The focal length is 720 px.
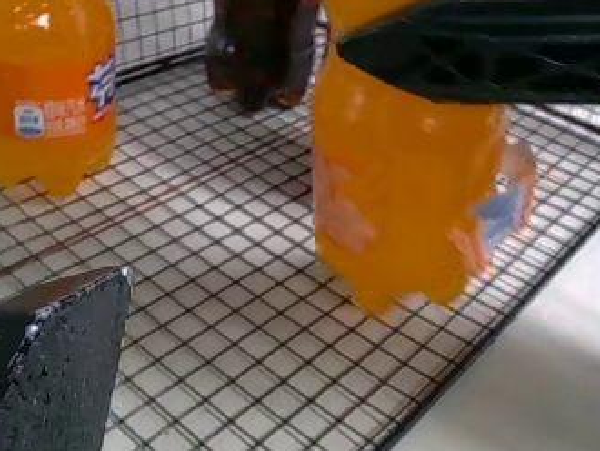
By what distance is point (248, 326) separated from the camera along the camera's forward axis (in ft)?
0.89

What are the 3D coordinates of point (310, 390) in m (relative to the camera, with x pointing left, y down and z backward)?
(-0.003, 0.057, -0.249)

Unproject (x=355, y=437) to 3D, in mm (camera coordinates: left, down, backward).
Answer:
(-18, 70, -234)

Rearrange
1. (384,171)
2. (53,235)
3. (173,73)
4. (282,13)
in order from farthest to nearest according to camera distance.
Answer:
1. (173,73)
2. (282,13)
3. (53,235)
4. (384,171)

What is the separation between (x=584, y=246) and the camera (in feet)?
1.08

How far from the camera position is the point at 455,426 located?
240 mm

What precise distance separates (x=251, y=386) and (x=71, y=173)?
13.4 cm

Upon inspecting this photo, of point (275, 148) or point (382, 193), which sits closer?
point (382, 193)

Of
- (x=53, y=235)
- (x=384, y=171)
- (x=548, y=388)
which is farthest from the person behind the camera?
(x=53, y=235)

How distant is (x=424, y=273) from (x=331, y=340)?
0.05m

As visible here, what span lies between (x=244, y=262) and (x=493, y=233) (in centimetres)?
11.1

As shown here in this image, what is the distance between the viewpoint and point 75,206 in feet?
1.05

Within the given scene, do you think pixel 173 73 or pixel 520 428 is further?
pixel 173 73

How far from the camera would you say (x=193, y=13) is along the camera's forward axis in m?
0.46

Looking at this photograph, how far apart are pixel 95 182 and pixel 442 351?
177 mm

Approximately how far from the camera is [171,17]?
18.06 inches

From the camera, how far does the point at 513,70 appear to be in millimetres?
168

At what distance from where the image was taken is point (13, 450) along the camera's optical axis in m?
0.07

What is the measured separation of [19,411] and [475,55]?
134 millimetres

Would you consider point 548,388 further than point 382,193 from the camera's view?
Yes

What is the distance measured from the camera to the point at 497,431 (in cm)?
23.9

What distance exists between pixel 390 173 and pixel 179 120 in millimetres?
203

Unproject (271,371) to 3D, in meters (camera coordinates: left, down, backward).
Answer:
(0.010, 0.052, -0.254)
